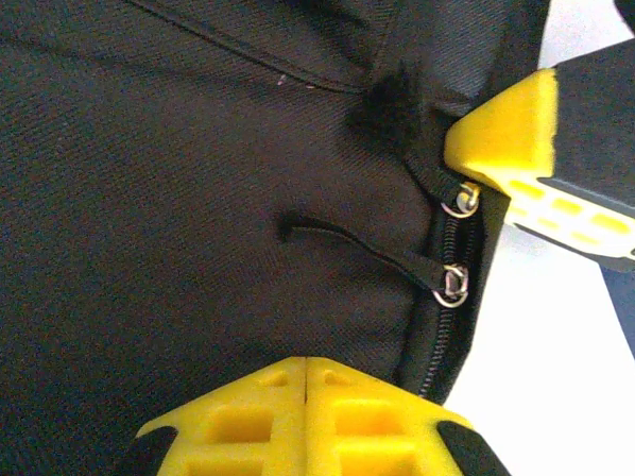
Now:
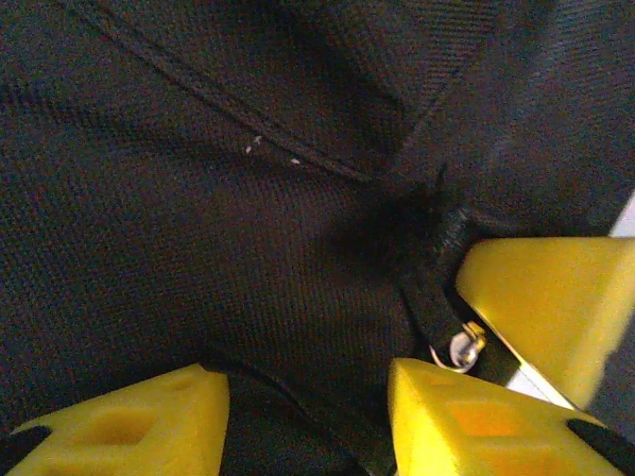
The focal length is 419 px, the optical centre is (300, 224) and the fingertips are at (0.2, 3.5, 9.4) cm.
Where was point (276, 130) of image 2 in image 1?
[292, 68]
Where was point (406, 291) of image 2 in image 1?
[411, 167]
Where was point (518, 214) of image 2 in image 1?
[464, 96]
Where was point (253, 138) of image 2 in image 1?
[280, 76]
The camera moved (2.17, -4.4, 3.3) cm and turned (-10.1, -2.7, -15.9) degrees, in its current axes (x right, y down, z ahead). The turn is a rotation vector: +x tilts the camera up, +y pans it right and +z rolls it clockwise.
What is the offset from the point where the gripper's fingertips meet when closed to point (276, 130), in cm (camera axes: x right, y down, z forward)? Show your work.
Same point in image 1: (292, 68)
Lens distortion: small
Without the rotation = (292, 68) rotated by (10.1, 2.7, 15.9) degrees = (369, -16)
Shift in y = -16 - 130 = -146 px
Pixels from centre = -16 - 224 = -240 px
Depth = (focal length * move down - pixels from centre * move ahead) / shift = (419 * (-4.4) - (-240) * 3.3) / (-146) = (-1843.6 - (-792)) / (-146) = -1051.6 / (-146) = 7.2 cm
Right of the camera = (x - centre x) * depth / focal length = (276 - 300) * 7.2 / 419 = -0.4 cm
Down from the camera = (y - centre y) * depth / focal length = (130 - 224) * 7.2 / 419 = -1.6 cm
Offset = (right, down, depth) - fingertips = (-0.4, -1.6, 7.2) - (0.2, 3.5, 9.4) = (-0.6, -5.1, -2.2) cm
Between the fingers? no
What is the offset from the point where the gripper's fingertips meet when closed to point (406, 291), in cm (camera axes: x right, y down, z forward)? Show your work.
Same point in image 1: (411, 167)
Lens distortion: small
Without the rotation = (411, 167) rotated by (10.1, 2.7, 15.9) degrees = (459, 126)
Shift in y = 126 - 291 = -165 px
Pixels from centre = 126 - 224 = -98 px
Depth = (focal length * move down - pixels from centre * move ahead) / shift = (419 * (-4.4) - (-98) * 3.3) / (-165) = (-1843.6 - (-323.4)) / (-165) = -1520.2 / (-165) = 9.2 cm
Right of the camera = (x - centre x) * depth / focal length = (406 - 300) * 9.2 / 419 = 2.3 cm
Down from the camera = (y - centre y) * depth / focal length = (291 - 224) * 9.2 / 419 = 1.5 cm
Offset = (right, down, depth) - fingertips = (2.3, 1.5, 9.2) - (0.2, 3.5, 9.4) = (2.1, -2.0, -0.2) cm
Between the fingers? no
